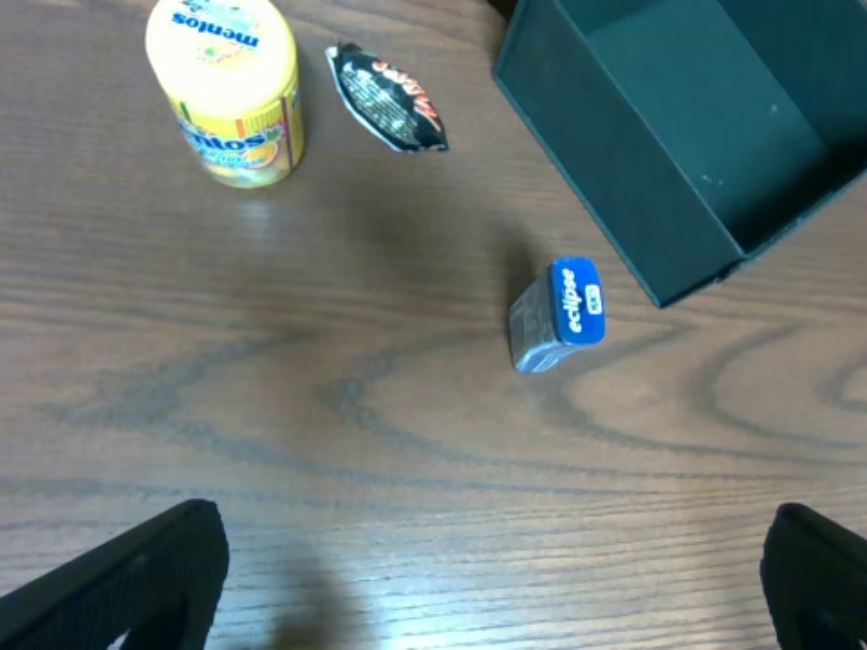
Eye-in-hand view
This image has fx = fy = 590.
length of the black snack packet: 3.1 in.
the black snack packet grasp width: 1.5 in.
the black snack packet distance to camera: 12.8 in.
